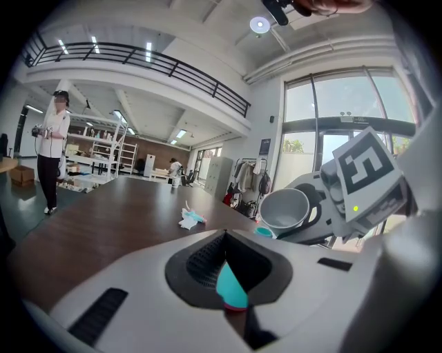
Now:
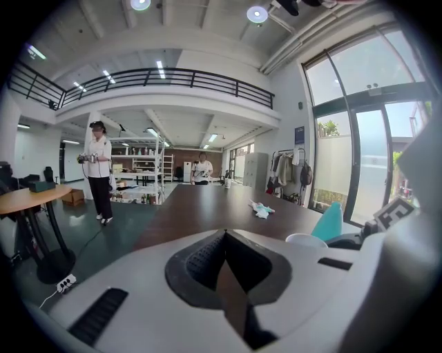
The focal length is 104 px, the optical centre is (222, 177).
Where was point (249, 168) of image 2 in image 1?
[213, 171]
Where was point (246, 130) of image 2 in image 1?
[216, 133]
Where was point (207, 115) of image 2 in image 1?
[179, 109]
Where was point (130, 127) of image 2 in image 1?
[98, 105]
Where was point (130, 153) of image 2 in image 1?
[88, 134]
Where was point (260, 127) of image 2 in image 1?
[230, 132]
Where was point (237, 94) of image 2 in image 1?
[214, 95]
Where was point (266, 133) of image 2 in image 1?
[234, 139]
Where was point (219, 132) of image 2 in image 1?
[189, 129]
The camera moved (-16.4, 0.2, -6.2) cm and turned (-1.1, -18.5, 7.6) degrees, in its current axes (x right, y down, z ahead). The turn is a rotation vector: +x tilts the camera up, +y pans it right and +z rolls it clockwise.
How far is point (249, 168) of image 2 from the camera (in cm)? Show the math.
In image 1: (213, 171)
Lens distortion: small
With the camera's turn undone = (213, 171) rotated by (1.1, 18.5, -7.6) degrees = (246, 168)
Parallax in x = 246 − 249 = -3 px, too small to triangulate
Estimated depth ≈ 361.0 cm
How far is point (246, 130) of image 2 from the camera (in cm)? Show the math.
In image 1: (216, 133)
Lens distortion: small
With the camera's turn undone = (216, 133) rotated by (1.1, 18.5, -7.6) degrees = (244, 128)
Parallax in x = 244 − 246 = -2 px, too small to triangulate
Estimated depth ≈ 383.0 cm
